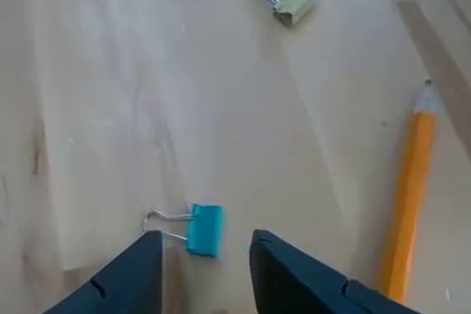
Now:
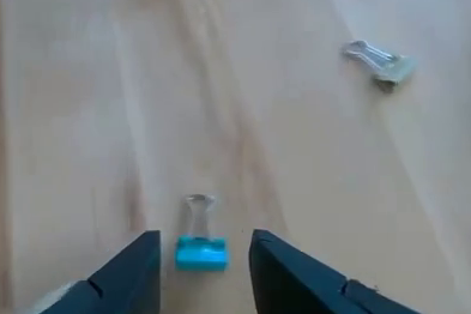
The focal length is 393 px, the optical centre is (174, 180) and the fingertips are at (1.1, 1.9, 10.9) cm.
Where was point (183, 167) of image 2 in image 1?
[86, 114]
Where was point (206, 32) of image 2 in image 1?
out of view
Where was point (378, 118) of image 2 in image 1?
[279, 54]
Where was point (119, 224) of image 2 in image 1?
[24, 168]
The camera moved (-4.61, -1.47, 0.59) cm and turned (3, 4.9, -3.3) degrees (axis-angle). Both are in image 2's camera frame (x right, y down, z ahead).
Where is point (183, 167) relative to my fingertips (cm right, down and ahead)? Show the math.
Same point in image 1: (86, 114)
Lens distortion: small
Corrected for the turn = (86, 114) rotated by (-3, -4.9, 3.3) degrees = (54, 128)
Disparity in x = 54 - 183 = -129 px
Pixels from centre = 54 - 174 = -120 px
Depth = (focal length * move right - pixels from centre * move ahead) / disparity = (393 * (-4.61) - (-120) * 0.59) / (-129) = (-1811.73 - (-70.8)) / (-129) = -1740.93 / (-129) = 13.5 cm
Right of the camera = (x - centre x) * depth / focal length = (183 - 174) * 13.5 / 393 = 0.3 cm
Down from the camera = (y - centre y) * depth / focal length = (167 - 180) * 13.5 / 393 = -0.4 cm
From the fingertips = (right, down, depth) - fingertips = (0.3, -0.4, 13.5) - (1.1, 1.9, 10.9) = (-0.8, -2.3, 2.6) cm
Between the fingers? no
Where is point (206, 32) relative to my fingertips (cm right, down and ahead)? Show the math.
Same point in image 1: out of view, so can't triangulate
Estimated depth: about 15.3 cm
Right of the camera = (x - centre x) * depth / focal length = (206 - 174) * 15.3 / 393 = 1.2 cm
Down from the camera = (y - centre y) * depth / focal length = (32 - 180) * 15.3 / 393 = -5.8 cm
From the fingertips = (right, down, depth) - fingertips = (1.2, -5.8, 15.3) - (1.1, 1.9, 10.9) = (0.1, -7.7, 4.4) cm
Between the fingers? no
